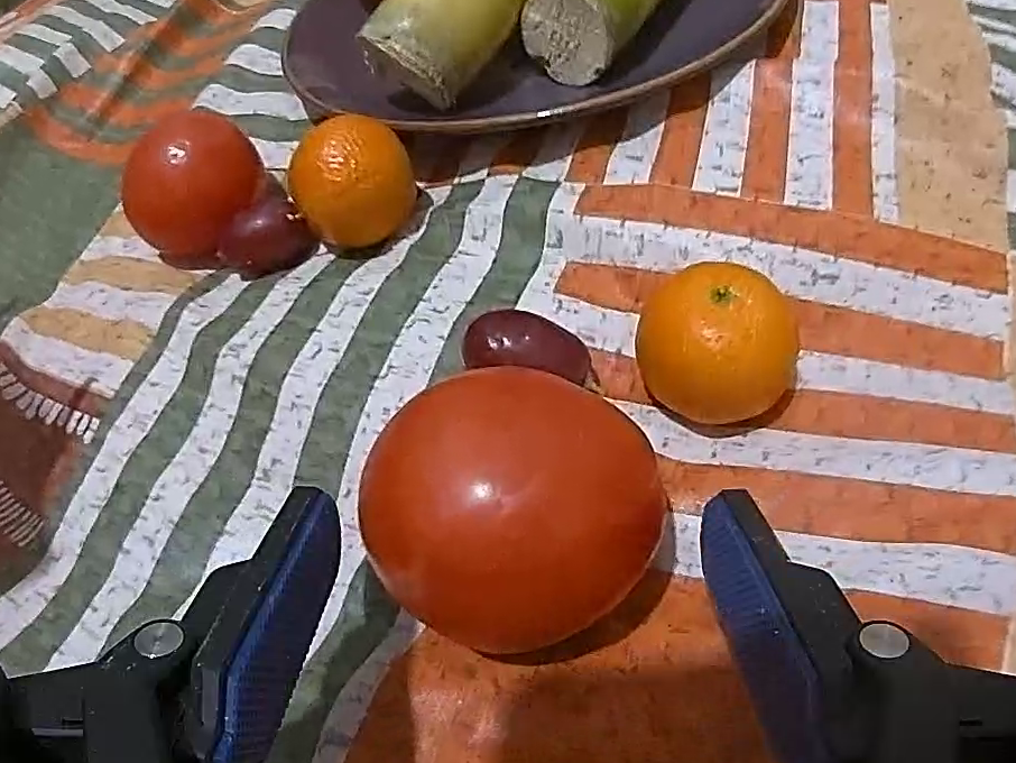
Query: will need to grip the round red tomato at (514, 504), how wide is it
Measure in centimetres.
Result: About 4.8 centimetres across.
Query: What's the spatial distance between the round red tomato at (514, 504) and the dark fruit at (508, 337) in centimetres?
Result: 5.2 centimetres
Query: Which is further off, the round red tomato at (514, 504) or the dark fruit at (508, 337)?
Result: Farther: the dark fruit
